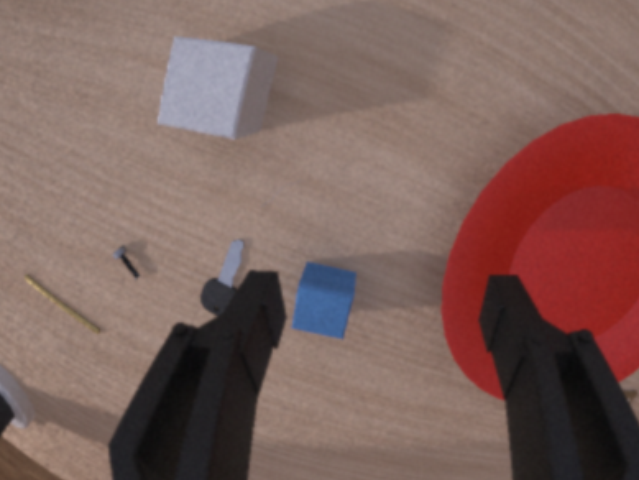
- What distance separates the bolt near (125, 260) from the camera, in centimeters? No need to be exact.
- 20 cm
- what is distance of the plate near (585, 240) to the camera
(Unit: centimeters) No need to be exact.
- 16 cm
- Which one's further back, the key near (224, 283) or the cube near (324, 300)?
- the key
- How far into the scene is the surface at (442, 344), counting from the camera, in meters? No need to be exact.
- 0.20 m
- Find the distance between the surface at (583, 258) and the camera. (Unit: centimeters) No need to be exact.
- 16 cm
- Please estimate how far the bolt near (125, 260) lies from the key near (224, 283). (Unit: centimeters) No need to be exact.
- 6 cm
